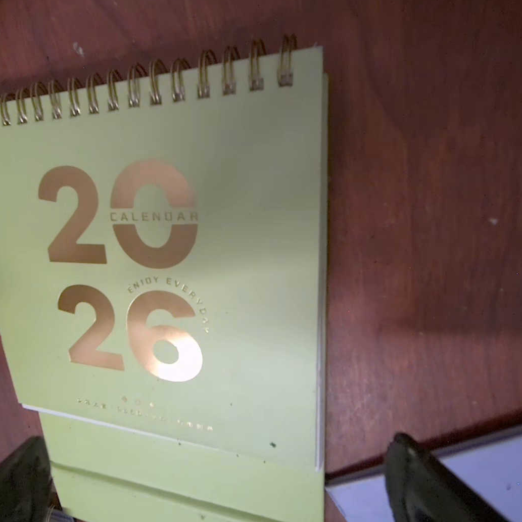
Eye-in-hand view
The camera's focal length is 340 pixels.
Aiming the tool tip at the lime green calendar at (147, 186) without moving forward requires 29 mm to the left and 55 mm up.
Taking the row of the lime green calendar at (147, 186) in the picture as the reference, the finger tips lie below it.
